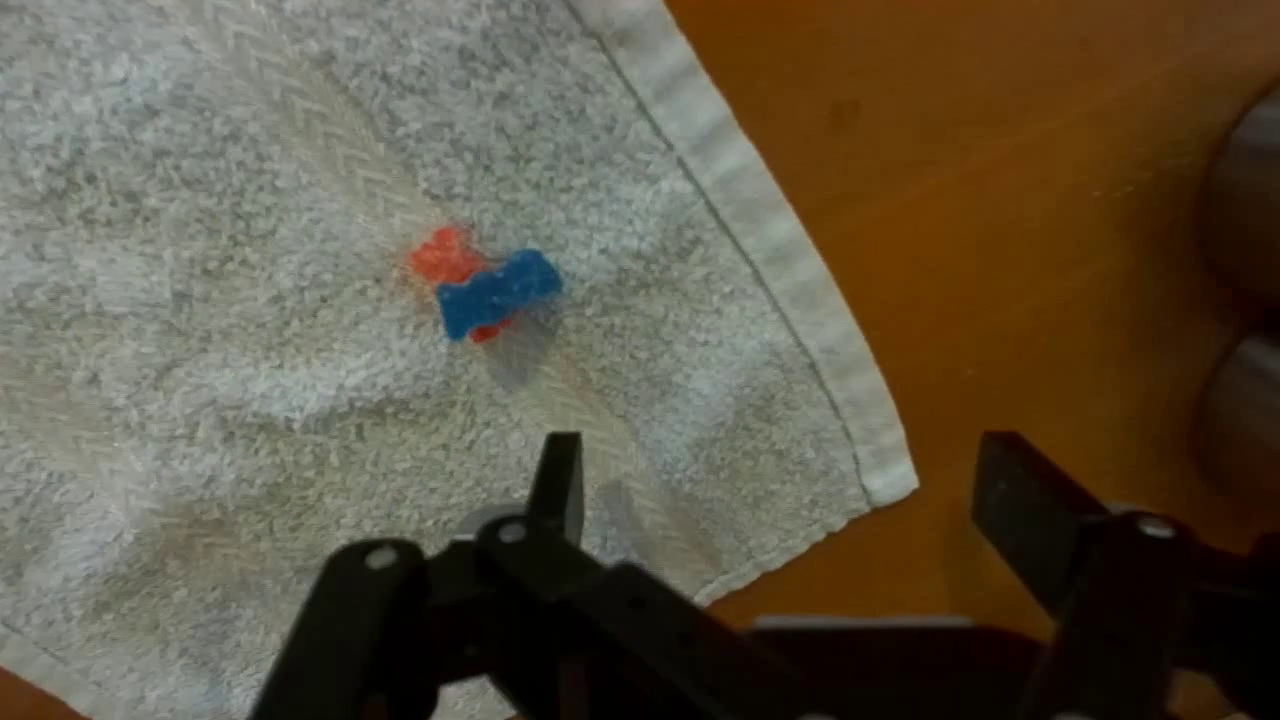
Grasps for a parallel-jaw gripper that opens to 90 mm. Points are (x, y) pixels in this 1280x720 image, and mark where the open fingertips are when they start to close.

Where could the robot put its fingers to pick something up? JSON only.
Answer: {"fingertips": [[359, 210], [613, 369]]}

